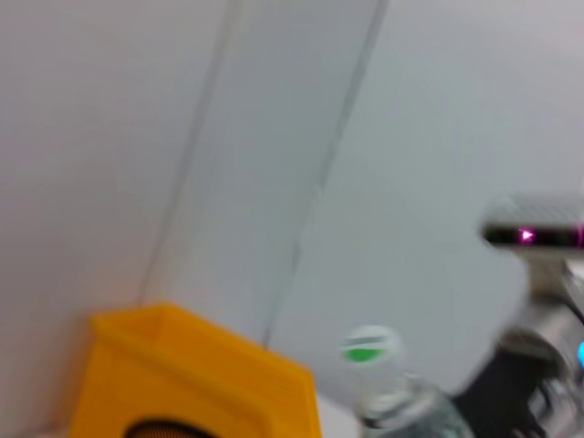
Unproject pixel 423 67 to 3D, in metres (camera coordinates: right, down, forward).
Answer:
(0.219, -0.245, 0.887)

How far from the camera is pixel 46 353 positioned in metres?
0.485

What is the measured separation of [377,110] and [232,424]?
1.954ft

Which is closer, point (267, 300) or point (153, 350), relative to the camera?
point (153, 350)

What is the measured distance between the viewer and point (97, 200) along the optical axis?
0.473 m

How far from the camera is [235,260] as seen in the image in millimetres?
751

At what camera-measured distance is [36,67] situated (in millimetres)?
378

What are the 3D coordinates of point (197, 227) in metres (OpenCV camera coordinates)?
(-0.100, 0.007, 0.630)

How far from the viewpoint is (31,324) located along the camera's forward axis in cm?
45.7

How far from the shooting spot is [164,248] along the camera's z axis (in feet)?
1.925

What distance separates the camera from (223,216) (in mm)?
676

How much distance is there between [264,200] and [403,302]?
301 millimetres

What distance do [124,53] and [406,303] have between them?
2.007 feet

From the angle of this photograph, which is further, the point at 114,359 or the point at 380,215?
the point at 380,215

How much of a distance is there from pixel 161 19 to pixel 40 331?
0.281 metres

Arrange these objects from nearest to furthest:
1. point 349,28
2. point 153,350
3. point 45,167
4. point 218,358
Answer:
1. point 45,167
2. point 153,350
3. point 218,358
4. point 349,28

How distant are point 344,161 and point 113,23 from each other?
0.542 metres

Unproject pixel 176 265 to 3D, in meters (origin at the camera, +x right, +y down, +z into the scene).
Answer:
(-0.122, 0.050, 0.622)

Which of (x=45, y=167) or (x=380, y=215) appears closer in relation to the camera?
(x=45, y=167)

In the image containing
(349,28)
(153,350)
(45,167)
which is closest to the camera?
(45,167)

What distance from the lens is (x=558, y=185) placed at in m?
0.858

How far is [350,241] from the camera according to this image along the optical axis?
0.911 metres

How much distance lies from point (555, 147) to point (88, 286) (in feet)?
2.319
